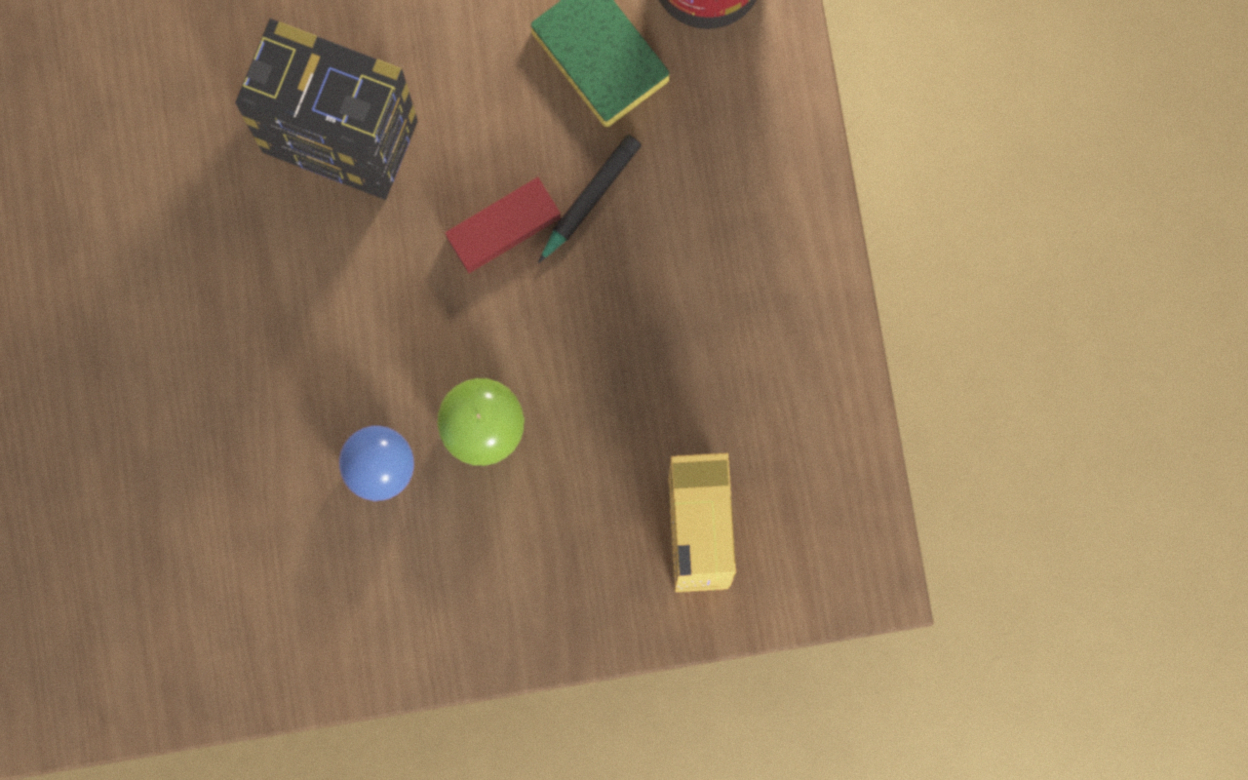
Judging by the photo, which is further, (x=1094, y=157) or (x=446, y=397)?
(x=1094, y=157)

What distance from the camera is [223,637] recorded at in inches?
100.56

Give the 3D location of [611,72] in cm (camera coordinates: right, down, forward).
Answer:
(-0.9, -24.6, 258.3)

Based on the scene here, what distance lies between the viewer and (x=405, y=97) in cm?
249.0

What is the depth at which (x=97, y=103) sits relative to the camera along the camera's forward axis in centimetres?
260.8

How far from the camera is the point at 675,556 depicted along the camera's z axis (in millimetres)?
2477

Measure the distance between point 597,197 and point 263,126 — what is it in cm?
27.5

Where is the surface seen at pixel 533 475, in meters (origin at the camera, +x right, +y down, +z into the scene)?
(-0.070, 0.066, 2.570)

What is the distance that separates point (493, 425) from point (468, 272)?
138 millimetres

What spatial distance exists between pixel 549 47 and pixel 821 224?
0.828 feet

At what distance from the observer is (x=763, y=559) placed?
256.1 centimetres

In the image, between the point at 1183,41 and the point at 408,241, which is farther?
the point at 1183,41

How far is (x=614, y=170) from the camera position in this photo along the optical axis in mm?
2586

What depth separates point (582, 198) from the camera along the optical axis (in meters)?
2.58

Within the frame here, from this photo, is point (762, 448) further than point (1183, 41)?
No

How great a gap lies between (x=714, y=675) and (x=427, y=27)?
0.92m

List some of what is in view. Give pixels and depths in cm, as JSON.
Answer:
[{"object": "marker", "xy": [592, 194], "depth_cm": 258.3}, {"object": "ball", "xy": [376, 463], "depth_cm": 251.4}]

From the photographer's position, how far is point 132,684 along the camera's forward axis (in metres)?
2.55
